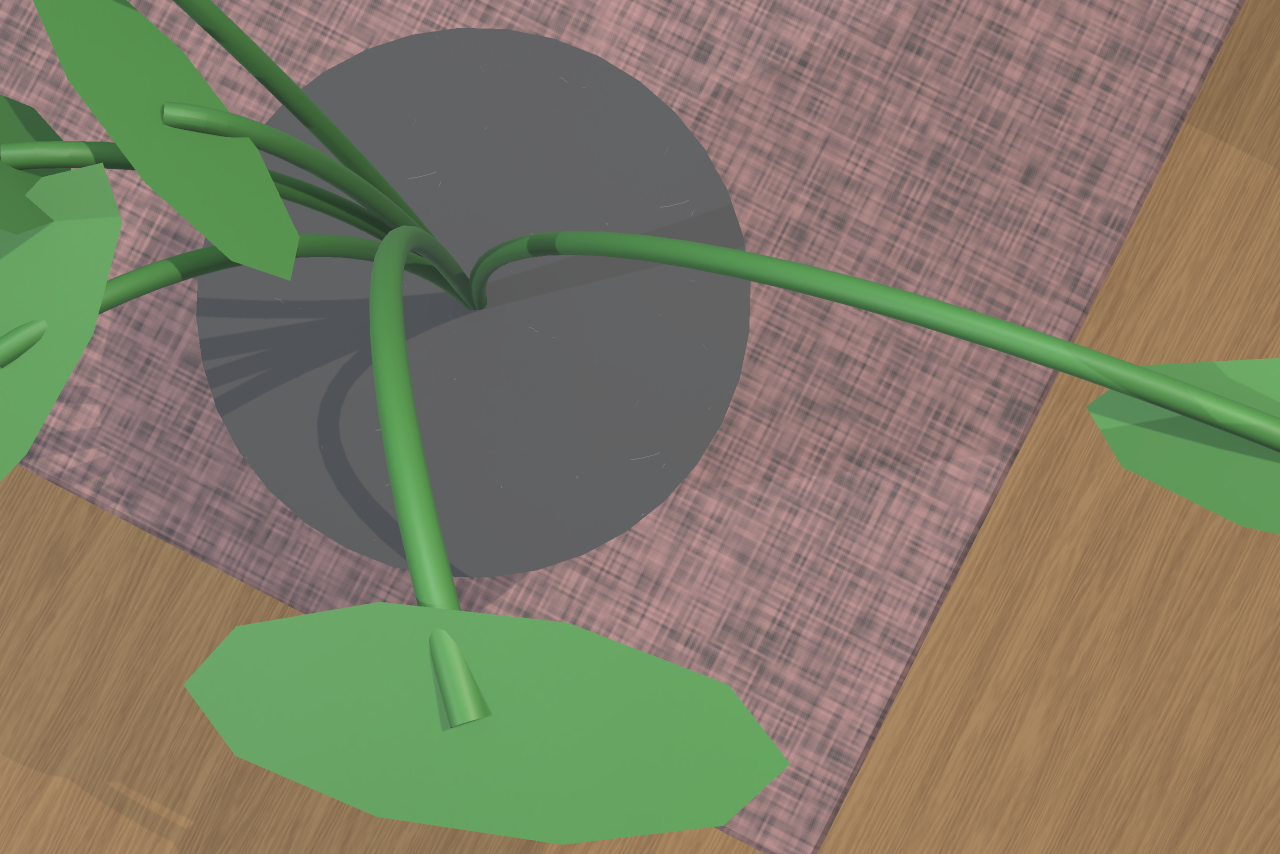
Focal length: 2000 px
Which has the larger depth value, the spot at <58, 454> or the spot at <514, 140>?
the spot at <58, 454>
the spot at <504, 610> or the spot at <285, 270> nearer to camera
the spot at <285, 270>
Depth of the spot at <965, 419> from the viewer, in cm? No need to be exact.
59cm
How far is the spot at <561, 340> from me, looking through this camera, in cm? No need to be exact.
48cm
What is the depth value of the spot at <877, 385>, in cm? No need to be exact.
60cm
